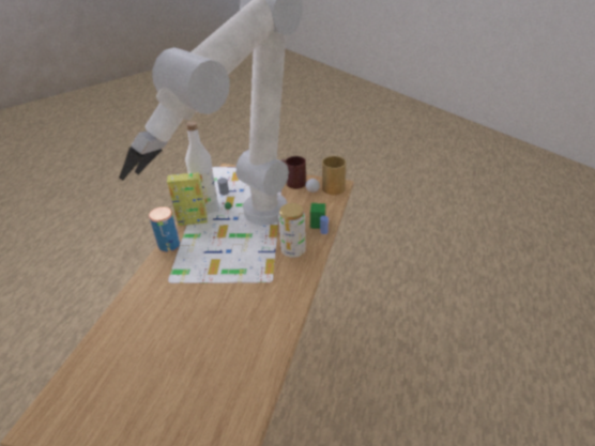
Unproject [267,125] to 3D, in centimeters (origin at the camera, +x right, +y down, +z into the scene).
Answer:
(-8.6, -27.4, 132.1)

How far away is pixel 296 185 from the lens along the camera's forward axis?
1629 mm

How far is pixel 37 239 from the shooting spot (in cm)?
248.7

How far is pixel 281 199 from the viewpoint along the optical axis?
1525mm

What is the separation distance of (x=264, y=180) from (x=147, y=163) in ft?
1.193

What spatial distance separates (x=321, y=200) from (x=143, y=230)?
1.308 meters

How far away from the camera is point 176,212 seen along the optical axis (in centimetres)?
145.4

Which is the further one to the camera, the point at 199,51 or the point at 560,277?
the point at 560,277

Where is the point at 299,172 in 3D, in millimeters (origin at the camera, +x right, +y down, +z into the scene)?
(6, -172, 1599)

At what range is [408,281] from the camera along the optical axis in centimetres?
214.5

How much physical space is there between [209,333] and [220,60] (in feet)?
2.093

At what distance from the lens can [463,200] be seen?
2.644 m

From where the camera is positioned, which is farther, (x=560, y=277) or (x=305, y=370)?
(x=560, y=277)

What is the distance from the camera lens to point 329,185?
5.195ft

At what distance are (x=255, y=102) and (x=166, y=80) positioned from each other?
0.359m

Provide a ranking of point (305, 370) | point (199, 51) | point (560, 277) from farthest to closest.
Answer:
point (560, 277) > point (305, 370) > point (199, 51)

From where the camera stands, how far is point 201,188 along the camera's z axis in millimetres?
1441

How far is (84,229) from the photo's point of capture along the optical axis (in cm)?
254.0

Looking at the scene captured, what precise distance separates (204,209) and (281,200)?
24.7 cm

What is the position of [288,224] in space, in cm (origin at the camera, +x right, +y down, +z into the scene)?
(-2.5, 0.3, 127.3)

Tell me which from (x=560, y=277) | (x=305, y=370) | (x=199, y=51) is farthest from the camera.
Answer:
(x=560, y=277)

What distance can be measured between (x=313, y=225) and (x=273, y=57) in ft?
1.651
